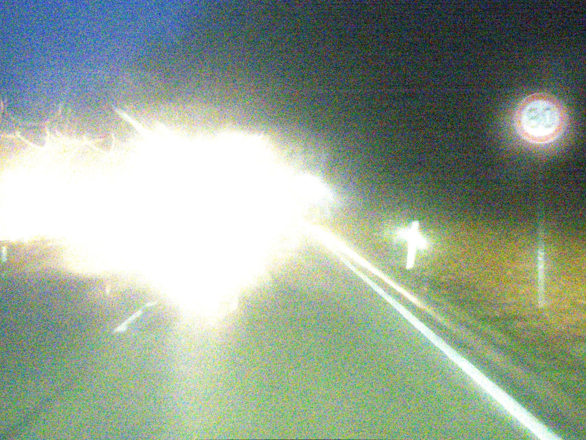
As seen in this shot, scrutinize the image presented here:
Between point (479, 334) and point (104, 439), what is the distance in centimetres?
760

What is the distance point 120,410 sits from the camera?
891 cm

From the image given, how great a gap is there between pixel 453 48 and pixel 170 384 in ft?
21.0

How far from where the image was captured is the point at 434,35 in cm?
1486

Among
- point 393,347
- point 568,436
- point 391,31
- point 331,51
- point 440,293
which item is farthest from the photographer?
point 331,51

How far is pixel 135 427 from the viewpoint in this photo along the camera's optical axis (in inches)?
325

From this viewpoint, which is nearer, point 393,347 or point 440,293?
point 393,347

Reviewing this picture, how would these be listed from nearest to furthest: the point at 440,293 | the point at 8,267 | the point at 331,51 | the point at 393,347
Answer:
1. the point at 393,347
2. the point at 440,293
3. the point at 8,267
4. the point at 331,51

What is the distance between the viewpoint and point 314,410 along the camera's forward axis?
907 cm

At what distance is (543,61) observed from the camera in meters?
14.7

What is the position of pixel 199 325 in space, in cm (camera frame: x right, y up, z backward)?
(-112, -125, -1501)

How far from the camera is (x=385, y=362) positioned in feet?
37.8

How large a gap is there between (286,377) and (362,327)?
181 inches

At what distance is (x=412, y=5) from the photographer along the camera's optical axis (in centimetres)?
1476

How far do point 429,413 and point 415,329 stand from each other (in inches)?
217

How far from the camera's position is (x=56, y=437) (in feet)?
26.1

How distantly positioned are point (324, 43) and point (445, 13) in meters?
30.7

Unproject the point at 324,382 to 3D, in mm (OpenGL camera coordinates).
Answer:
(259, -1326, -10339)

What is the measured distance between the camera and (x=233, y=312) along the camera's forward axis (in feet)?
55.5

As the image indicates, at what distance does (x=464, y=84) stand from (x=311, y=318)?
354 cm

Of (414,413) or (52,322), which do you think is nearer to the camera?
(414,413)

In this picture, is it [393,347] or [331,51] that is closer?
[393,347]

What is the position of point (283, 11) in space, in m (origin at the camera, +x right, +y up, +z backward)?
(-0.35, 7.76, -47.09)
